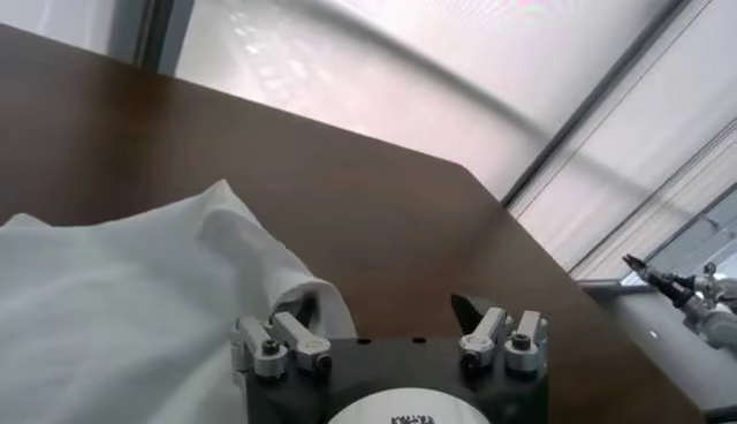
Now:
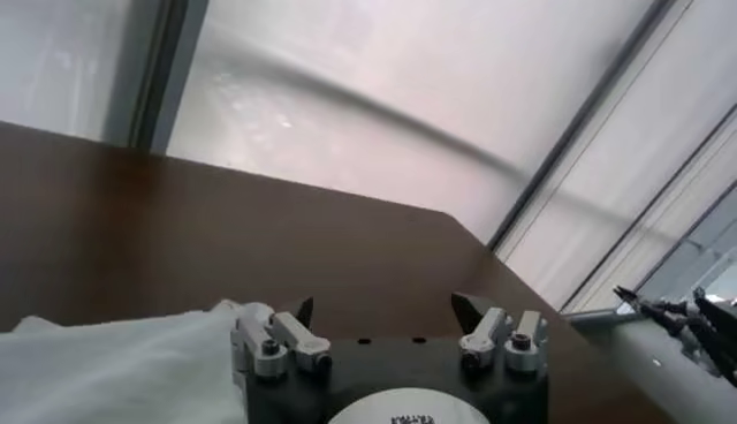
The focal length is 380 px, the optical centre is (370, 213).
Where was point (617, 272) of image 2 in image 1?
[630, 241]
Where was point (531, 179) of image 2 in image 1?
[551, 139]
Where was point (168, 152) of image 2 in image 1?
[177, 74]
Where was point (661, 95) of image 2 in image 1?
[705, 54]
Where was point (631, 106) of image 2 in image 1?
[669, 66]
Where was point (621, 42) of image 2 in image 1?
out of view
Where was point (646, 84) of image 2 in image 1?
[690, 41]
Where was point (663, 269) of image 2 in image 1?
[676, 242]
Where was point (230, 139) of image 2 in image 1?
[242, 70]
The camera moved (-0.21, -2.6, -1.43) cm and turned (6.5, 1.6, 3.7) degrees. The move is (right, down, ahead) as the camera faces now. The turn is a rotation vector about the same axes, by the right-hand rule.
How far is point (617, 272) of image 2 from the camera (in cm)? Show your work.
Match in image 1: (630, 241)
Lens distortion: small
Corrected for the turn = (630, 241) rotated by (-6.5, -1.6, -3.7) degrees = (620, 267)
Disparity in y = 267 − 272 = -5 px, too small to triangulate
Depth by eye ≈ 211.5 cm
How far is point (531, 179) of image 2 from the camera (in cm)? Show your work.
Match in image 1: (551, 139)
Lens distortion: small
Corrected for the turn = (551, 139) rotated by (-6.5, -1.6, -3.7) degrees = (532, 173)
Disparity in y = 173 − 179 = -6 px, too small to triangulate
Depth by eye ≈ 130.6 cm
